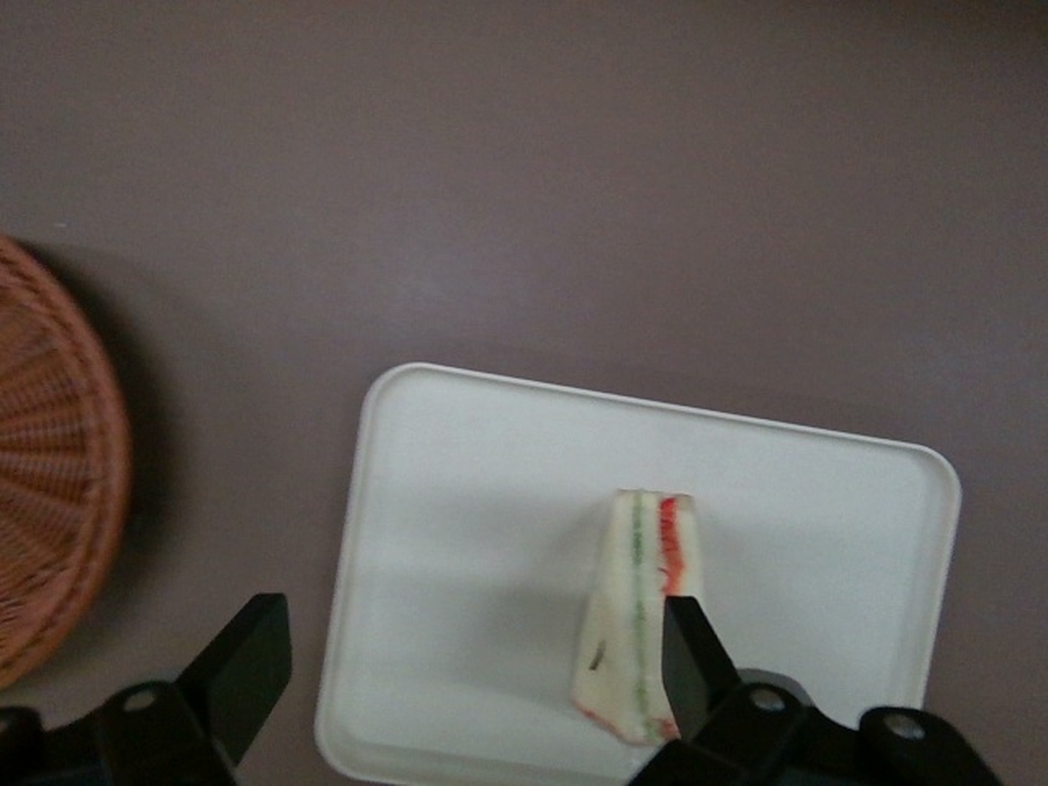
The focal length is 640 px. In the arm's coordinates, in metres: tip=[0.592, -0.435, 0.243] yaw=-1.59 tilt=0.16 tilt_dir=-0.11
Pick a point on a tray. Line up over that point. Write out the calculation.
Tray: at (485, 475)
Going straight down, the gripper lands at: (501, 483)
Gap right in the image ≈ -0.010 m
Gap up in the image ≈ 0.005 m
Image right, in the arm's axes = (cos(yaw), sin(yaw)) = (cos(-1.59), sin(-1.59)) = (-0.019, -1.000)
Image up, in the arm's axes = (-sin(yaw), cos(yaw)) = (1.000, -0.019)
Move = gap right × image right + gap up × image up = -0.010 × (-0.019, -1.000) + 0.005 × (1.000, -0.019) = (0.005, 0.010) m
Goal = tip + move = (0.592, -0.435) + (0.005, 0.010) = (0.597, -0.425) m
Length of the move = √(0.005² + 0.010²) = 0.011 m
Already lined up (within 0.02 m)? 0.011 < 0.02, so yes
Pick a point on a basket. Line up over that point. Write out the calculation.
Basket: at (63, 418)
Going straight down, the gripper lands at: (501, 483)
Gap right in the image ≈ -0.264 m
Gap up in the image ≈ 0.044 m
Image right, in the arm's axes = (cos(yaw), sin(yaw)) = (cos(-1.59), sin(-1.59)) = (-0.019, -1.000)
Image up, in the arm's axes = (-sin(yaw), cos(yaw)) = (1.000, -0.019)
Move = gap right × image right + gap up × image up = -0.264 × (-0.019, -1.000) + 0.044 × (1.000, -0.019) = (0.049, 0.263) m
Goal = tip + move = (0.592, -0.435) + (0.049, 0.263) = (0.641, -0.172) m
Length of the move = √(0.049² + 0.263²) = 0.268 m
Already lined up (within 0.02 m)? 0.268 ≥ 0.02, so no
